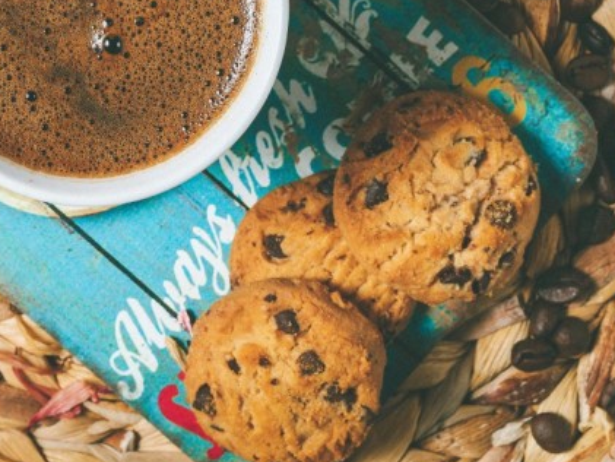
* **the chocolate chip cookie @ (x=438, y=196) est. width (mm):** 45
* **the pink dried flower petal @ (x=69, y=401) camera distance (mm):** 390
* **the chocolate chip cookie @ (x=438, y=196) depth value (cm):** 35
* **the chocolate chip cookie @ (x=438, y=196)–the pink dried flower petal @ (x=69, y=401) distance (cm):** 10
